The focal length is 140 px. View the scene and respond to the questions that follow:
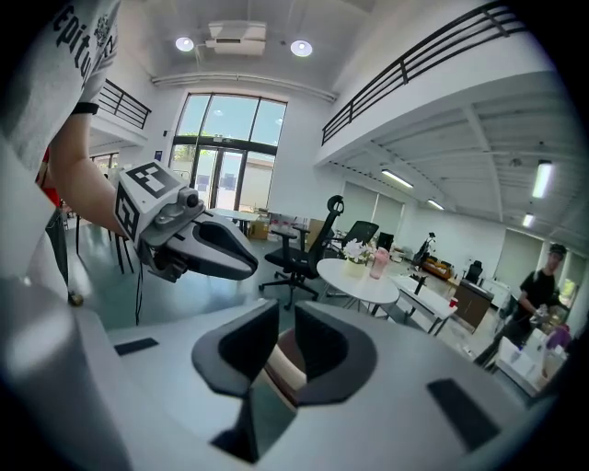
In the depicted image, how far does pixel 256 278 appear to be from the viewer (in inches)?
66.69

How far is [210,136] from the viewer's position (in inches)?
129.50

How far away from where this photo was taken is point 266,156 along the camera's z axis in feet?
12.627

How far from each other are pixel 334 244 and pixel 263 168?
10.102 ft

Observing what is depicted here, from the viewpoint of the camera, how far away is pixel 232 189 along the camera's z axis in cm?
390.2

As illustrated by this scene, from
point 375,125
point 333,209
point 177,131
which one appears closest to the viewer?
point 333,209

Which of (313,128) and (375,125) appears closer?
(375,125)

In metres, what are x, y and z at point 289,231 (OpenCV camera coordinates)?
(0.028, -0.075, 3.866)

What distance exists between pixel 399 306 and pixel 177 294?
241.5cm

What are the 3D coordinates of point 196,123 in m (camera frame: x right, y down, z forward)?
(-2.775, -3.342, 3.049)

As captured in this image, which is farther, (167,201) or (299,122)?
(299,122)

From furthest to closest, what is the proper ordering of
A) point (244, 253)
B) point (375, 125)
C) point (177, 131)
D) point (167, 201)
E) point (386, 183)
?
point (386, 183) > point (177, 131) > point (375, 125) > point (244, 253) > point (167, 201)

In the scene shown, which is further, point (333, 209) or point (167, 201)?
point (333, 209)

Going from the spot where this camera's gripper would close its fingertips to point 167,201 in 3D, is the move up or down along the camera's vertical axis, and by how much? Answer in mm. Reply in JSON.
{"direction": "up", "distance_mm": 91}

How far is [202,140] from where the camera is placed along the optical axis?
10.706 feet

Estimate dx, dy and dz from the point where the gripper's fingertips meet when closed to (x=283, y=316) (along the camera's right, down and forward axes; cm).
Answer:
(-3.4, 70.9, 105.2)

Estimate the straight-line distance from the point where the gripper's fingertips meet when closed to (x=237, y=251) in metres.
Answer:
0.114

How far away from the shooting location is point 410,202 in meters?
4.621

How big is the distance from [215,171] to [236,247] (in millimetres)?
4442

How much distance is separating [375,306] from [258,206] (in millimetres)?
3792

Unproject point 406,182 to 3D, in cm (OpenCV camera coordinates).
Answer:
(298.4, -130.4, 275.8)

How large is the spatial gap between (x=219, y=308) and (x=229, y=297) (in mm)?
178

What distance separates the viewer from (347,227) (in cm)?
466.0

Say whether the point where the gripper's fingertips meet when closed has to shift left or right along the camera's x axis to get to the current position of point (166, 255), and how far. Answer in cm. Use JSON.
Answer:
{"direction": "left", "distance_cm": 13.5}

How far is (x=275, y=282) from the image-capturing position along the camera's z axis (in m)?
1.514

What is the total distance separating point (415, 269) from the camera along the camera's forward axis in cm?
401.9

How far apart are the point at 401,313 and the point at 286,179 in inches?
151.97
